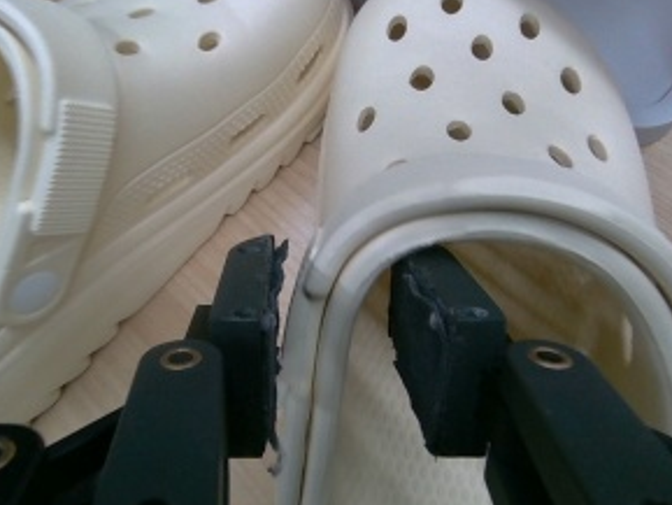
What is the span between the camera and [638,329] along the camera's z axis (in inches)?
3.77

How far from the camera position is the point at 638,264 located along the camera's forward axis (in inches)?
3.61

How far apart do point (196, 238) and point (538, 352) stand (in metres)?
0.148

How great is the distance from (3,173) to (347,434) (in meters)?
0.169

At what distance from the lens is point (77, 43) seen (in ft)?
0.410

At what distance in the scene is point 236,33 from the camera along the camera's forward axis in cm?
16.4

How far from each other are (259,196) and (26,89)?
0.345ft

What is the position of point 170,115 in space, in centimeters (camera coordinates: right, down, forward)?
(-5.1, -4.3, 15.3)

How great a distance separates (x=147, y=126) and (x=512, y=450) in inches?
5.05

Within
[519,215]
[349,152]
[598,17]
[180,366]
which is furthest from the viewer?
[598,17]

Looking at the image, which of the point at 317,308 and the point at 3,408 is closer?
the point at 317,308

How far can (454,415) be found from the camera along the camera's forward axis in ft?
0.260

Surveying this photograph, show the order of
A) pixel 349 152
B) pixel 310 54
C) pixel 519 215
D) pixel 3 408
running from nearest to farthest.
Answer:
pixel 519 215 < pixel 349 152 < pixel 3 408 < pixel 310 54

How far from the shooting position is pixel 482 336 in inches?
2.95

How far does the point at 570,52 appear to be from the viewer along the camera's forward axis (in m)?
0.152

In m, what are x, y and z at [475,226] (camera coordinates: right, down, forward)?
(0.024, -0.005, 0.091)

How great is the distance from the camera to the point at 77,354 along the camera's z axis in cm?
17.5

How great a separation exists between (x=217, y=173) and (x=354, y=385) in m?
0.091

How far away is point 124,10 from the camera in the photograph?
0.531ft

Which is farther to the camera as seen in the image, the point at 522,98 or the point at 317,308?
the point at 522,98

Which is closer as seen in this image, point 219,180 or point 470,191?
point 470,191

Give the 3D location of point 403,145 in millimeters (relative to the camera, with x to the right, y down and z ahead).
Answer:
(15, -25, 119)

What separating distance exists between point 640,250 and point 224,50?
0.132 meters
